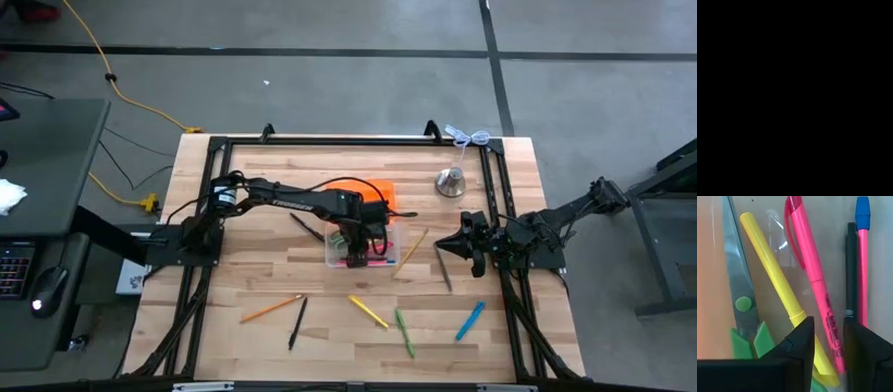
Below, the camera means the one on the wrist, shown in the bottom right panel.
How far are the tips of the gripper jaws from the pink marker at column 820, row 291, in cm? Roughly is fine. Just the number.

3

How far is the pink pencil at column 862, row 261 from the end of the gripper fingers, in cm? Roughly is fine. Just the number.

6

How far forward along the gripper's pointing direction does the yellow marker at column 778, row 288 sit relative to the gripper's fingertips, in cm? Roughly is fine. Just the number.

2

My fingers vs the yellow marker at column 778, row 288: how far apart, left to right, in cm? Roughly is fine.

3 left

